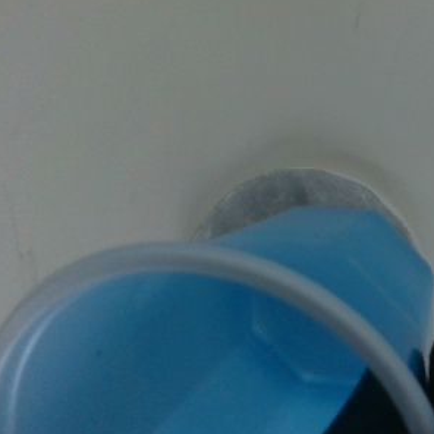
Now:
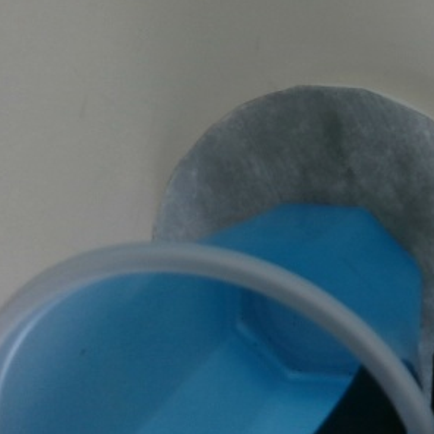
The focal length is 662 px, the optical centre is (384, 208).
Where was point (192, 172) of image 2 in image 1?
[207, 233]
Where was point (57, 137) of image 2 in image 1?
[115, 216]
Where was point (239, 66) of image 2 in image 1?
[237, 160]
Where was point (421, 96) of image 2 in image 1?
[357, 171]
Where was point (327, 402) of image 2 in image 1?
on the gripper
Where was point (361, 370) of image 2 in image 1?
on the gripper
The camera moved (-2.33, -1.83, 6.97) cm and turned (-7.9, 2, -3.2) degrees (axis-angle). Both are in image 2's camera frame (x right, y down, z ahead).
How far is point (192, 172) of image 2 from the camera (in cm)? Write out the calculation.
Same point in image 1: (207, 233)
Lens distortion: small
Without the rotation = (207, 233) rotated by (7.9, -2, 3.2) degrees = (182, 131)
Disparity in y = 131 - 172 = -41 px
Pixels from centre = 131 - 208 = -77 px
Depth = (focal length * move down - pixels from centre * move ahead) / disparity = (662 * (-1.83) - (-77) * 6.97) / (-41) = (-1211.46 - (-536.69)) / (-41) = -674.77 / (-41) = 16.5 cm
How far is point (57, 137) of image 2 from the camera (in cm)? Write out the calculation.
Same point in image 1: (115, 216)
Lens distortion: small
Without the rotation = (115, 216) rotated by (7.9, -2, 3.2) degrees = (87, 108)
Disparity in x = 87 - 57 = 30 px
Pixels from centre = 87 - 384 = -297 px
Depth = (focal length * move right - pixels from centre * move ahead) / disparity = (662 * (-2.33) - (-297) * 6.97) / 30 = (-1542.46 - (-2070.09)) / 30 = 527.63 / 30 = 17.6 cm
